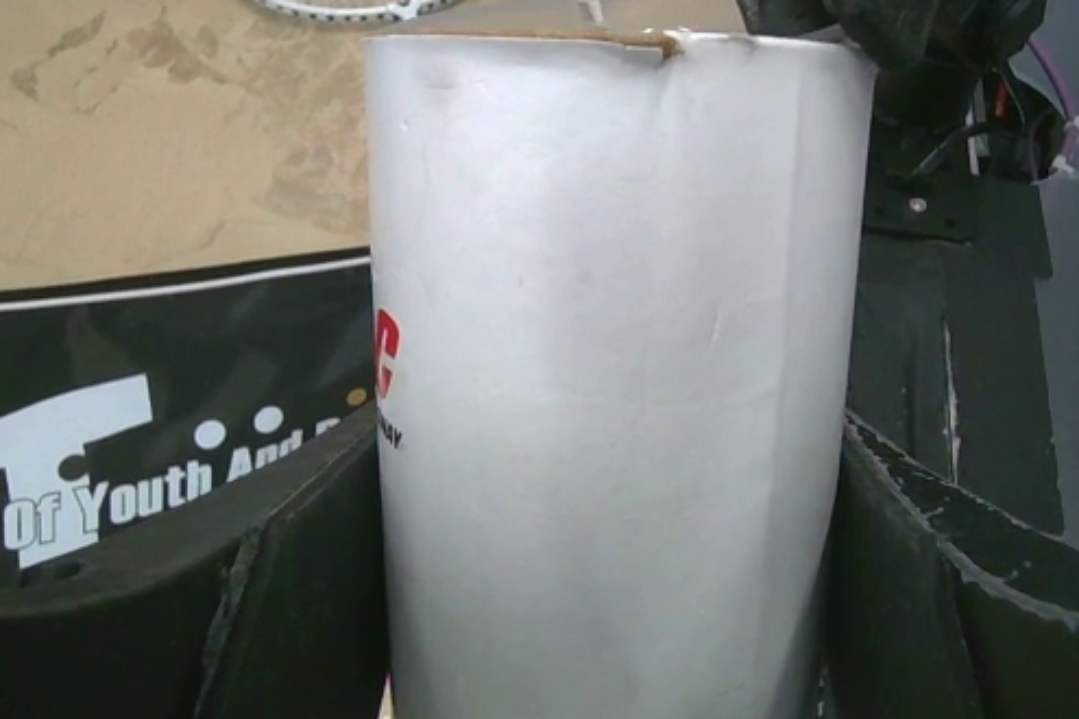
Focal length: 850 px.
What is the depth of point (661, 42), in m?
0.077
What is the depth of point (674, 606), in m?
0.091
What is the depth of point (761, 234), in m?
0.085
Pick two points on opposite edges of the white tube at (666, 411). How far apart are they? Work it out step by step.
Actual size ~ 5.4 cm
Endpoints: (382, 411), (842, 411)
Size in the image = 842 - 382 = 460 px
